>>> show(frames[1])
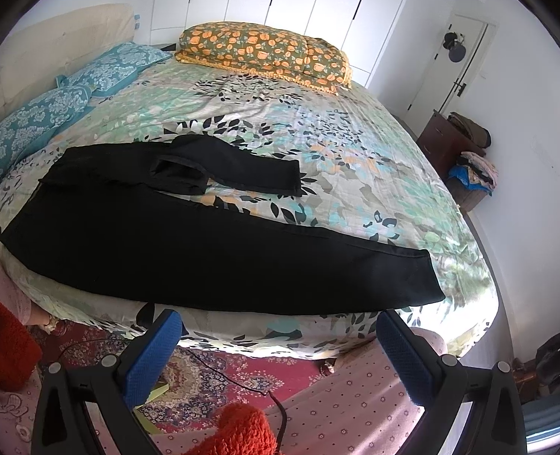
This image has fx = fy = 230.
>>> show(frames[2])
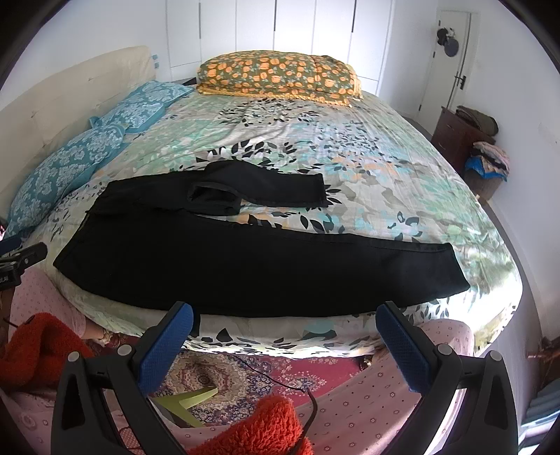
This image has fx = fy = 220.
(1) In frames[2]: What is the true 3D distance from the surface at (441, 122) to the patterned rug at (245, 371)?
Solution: 92.9 inches
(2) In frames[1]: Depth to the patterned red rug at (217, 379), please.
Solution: 22.4 inches
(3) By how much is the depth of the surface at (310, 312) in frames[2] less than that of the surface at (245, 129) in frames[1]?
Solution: 12.0 inches
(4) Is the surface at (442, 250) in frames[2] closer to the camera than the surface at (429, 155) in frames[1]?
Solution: yes
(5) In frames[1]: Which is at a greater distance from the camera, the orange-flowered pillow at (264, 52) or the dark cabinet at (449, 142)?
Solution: the dark cabinet
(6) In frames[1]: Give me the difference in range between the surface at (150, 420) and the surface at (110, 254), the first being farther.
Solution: 5.1 inches
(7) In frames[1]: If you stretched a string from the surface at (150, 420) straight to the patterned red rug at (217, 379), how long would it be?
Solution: 10.8 inches
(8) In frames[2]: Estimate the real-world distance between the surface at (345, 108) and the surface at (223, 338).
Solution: 45.6 inches
